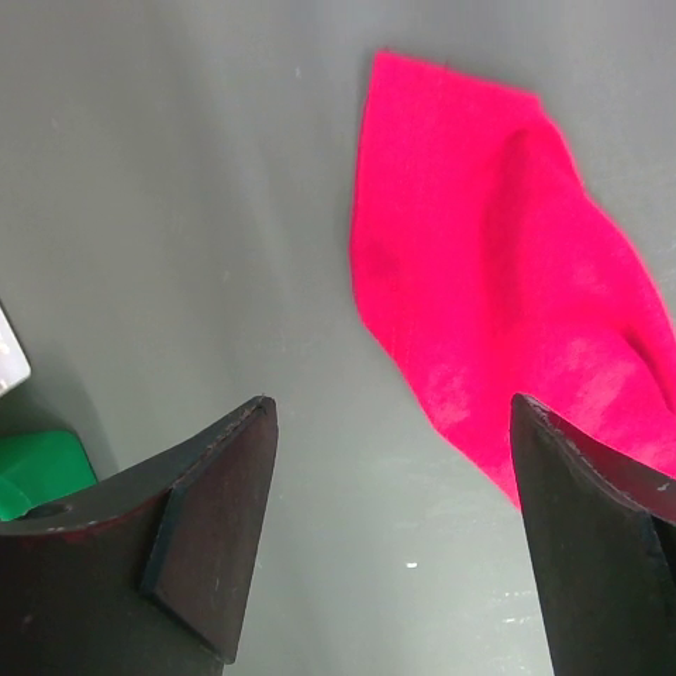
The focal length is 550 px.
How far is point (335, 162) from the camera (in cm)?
18.4
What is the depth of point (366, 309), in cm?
20.0
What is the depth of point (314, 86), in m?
0.176
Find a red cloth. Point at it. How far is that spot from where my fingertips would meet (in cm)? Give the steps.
Where the fingertips would meet: pixel (391, 409), depth: about 14.9 cm
Red cloth: pixel (500, 288), depth: about 18.7 cm
Forward = object depth - fingertip depth = 18.7 - 14.9 = 3.8 cm
Right of the fingertips: about 3.8 cm
Down from the fingertips: about -3.6 cm
Total distance = sqrt(forward^2 + right^2 + down^2) = sqrt(3.8^2 + 3.8^2 + (-3.6)^2) = 6.5 cm
